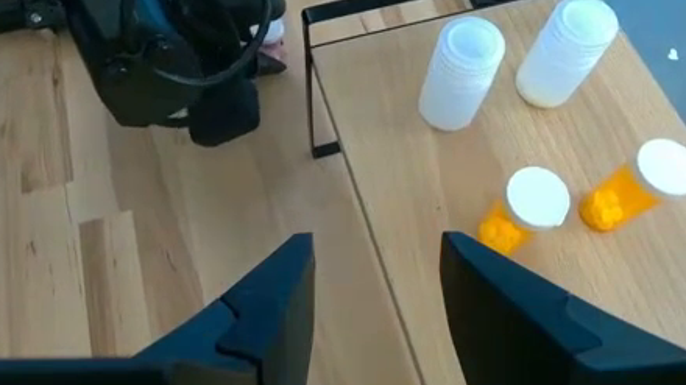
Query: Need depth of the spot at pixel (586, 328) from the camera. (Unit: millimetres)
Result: 67 millimetres
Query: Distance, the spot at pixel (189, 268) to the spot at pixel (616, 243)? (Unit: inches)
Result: 11.8 inches
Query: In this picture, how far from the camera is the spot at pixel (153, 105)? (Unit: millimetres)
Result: 286 millimetres
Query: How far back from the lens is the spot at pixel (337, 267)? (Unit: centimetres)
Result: 40.1 centimetres
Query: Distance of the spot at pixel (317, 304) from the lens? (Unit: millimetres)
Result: 391 millimetres
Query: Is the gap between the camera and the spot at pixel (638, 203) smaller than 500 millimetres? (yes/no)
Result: yes
